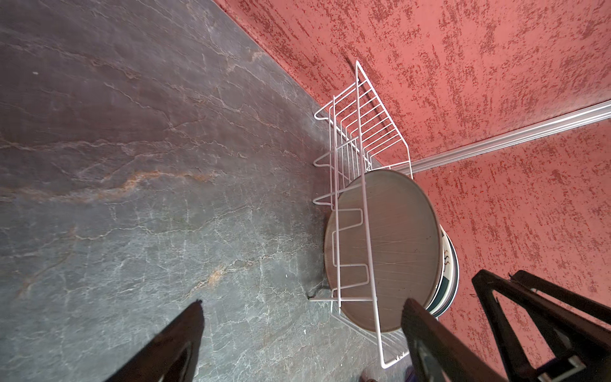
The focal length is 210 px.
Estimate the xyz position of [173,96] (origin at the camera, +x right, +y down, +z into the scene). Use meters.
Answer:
(-0.139, -0.093, 0.231)

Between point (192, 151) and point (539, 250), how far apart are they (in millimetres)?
907

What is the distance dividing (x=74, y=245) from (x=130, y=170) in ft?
0.213

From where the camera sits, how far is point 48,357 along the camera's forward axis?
132 mm

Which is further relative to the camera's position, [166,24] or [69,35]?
[166,24]

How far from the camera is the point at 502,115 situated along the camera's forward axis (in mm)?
610

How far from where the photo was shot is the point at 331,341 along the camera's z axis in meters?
0.349

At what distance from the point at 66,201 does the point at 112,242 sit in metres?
0.039

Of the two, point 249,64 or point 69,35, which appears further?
point 249,64

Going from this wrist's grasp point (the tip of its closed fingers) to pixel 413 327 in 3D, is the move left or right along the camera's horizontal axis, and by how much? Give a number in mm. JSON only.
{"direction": "right", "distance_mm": 44}

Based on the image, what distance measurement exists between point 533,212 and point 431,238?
669 mm

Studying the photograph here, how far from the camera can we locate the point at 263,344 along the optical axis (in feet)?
0.818

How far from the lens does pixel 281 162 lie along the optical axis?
350mm

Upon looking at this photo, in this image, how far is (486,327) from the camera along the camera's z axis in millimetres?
646

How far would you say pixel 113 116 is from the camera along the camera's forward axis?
7.31 inches

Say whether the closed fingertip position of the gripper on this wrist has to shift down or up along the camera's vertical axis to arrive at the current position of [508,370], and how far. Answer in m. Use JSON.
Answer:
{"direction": "down", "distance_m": 0.066}

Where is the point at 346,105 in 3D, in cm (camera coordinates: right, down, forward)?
(10.8, -19.5, 53.7)

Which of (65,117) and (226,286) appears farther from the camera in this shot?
(226,286)

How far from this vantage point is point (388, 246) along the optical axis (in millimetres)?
296

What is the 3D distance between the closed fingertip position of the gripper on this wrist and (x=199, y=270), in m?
0.158

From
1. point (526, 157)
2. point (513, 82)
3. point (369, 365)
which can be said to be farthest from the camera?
point (526, 157)

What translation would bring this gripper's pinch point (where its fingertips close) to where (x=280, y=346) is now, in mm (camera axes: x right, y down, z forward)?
(-29, 133, 172)

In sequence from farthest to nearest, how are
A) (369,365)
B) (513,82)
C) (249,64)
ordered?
(513,82)
(369,365)
(249,64)

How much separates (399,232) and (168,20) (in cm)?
37.0

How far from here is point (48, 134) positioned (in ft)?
0.502

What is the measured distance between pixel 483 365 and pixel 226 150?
272mm

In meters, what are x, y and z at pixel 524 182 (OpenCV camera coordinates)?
(0.691, -0.020, 0.667)
